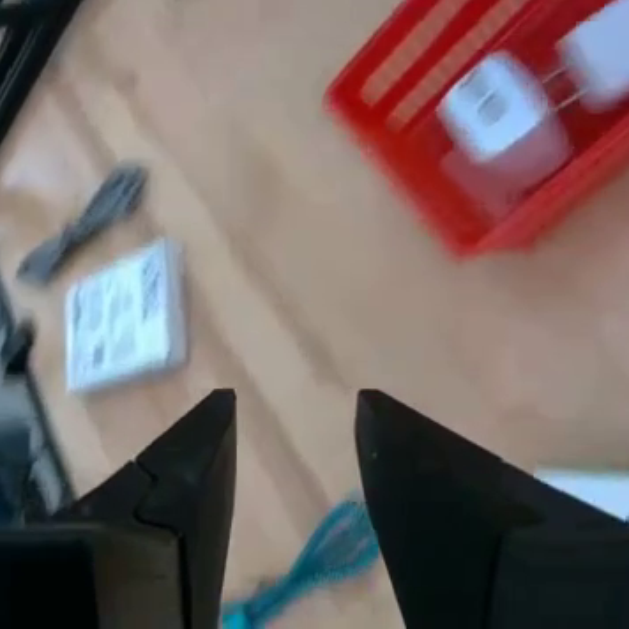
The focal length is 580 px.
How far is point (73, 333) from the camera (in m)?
0.44
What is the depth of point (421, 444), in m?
0.08
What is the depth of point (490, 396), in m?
0.26
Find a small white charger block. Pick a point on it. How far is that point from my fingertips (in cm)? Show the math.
Where the fingertips would meet: pixel (295, 412), depth ≈ 10.9 cm
Small white charger block: pixel (124, 311), depth ≈ 40.7 cm
Ahead = object depth - fingertip depth = 40.7 - 10.9 = 29.8 cm
Right of the fingertips ≈ -9.2 cm
Down from the fingertips ≈ -2.1 cm
Straight-line distance = √(ahead² + right² + down²) = √(29.8² + (-9.2)² + (-2.1)²) = 31.3 cm
